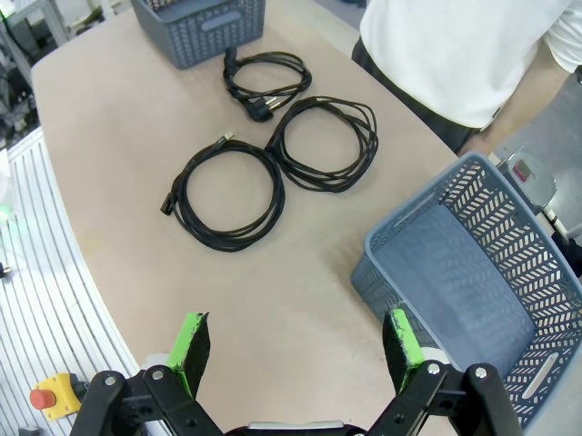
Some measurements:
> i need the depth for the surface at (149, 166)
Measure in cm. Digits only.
48.6
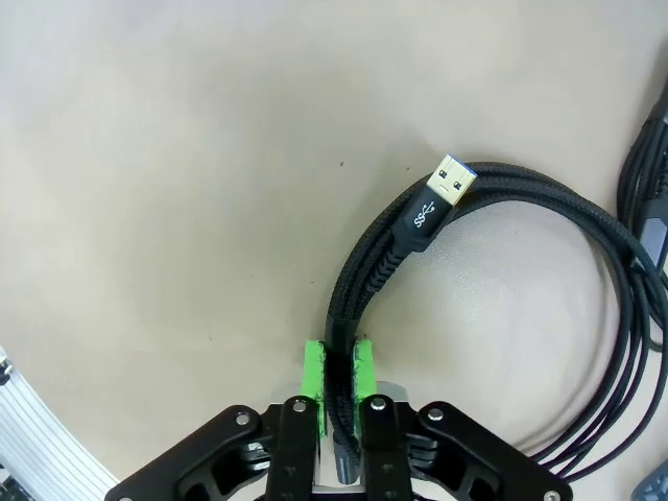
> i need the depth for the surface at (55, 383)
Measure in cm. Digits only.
18.6
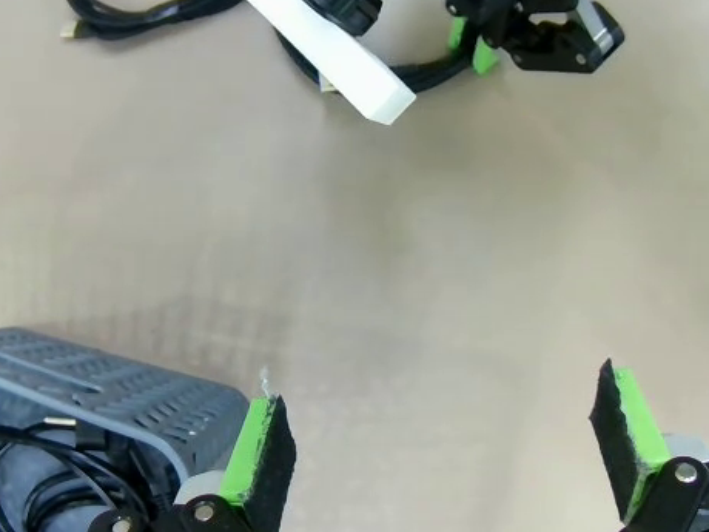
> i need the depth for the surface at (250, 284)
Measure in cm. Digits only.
32.9
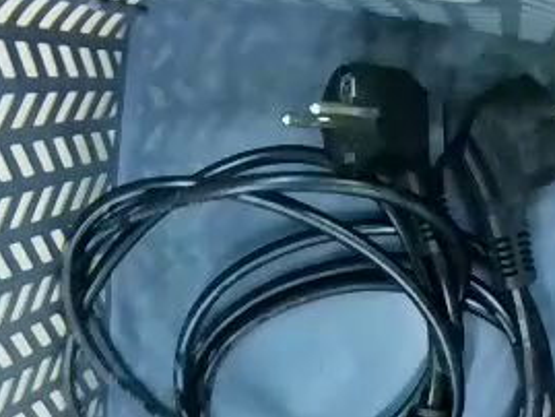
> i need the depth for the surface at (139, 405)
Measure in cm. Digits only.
29.9
